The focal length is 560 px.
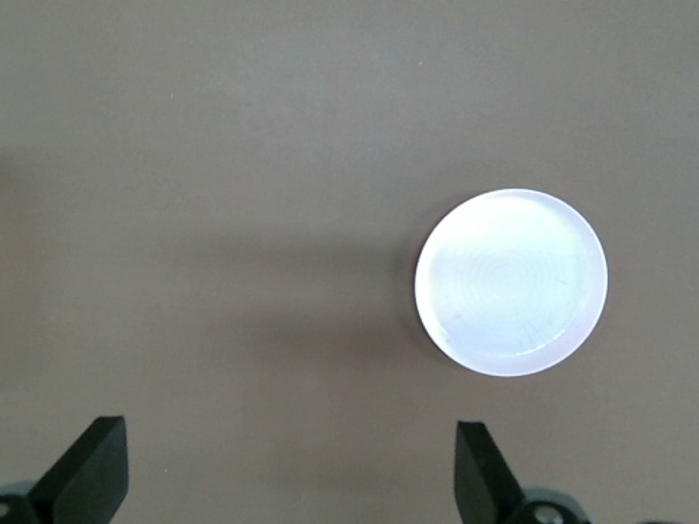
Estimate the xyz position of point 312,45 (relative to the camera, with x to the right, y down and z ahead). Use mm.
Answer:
(-35, -205, 520)

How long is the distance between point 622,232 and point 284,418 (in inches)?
15.24

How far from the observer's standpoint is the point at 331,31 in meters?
0.517

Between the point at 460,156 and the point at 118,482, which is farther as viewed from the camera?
the point at 460,156

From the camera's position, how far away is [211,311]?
56.7 cm

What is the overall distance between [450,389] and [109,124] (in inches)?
16.96

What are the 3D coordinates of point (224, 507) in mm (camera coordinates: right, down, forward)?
(-134, 261, 607)

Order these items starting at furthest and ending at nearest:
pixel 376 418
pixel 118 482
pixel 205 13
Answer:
pixel 376 418 → pixel 205 13 → pixel 118 482

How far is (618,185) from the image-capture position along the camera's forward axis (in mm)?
547

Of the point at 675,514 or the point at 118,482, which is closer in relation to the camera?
the point at 118,482

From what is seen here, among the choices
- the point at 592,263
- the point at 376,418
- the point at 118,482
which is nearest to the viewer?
the point at 118,482

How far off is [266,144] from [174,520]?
0.411 meters

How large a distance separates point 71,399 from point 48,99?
1.007ft

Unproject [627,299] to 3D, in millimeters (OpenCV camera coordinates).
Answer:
(277, 37, 568)

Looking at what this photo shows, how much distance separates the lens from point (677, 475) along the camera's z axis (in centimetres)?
60.3

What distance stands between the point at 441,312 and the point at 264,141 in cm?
24.1

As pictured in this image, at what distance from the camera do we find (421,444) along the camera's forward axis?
59.5cm

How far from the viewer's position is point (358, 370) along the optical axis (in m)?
0.580

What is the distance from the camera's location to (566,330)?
1.857 ft

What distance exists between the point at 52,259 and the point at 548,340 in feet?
1.656

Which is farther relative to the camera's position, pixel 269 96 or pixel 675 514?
pixel 675 514

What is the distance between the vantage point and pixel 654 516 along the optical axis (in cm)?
61.2

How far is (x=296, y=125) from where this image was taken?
53.4 centimetres
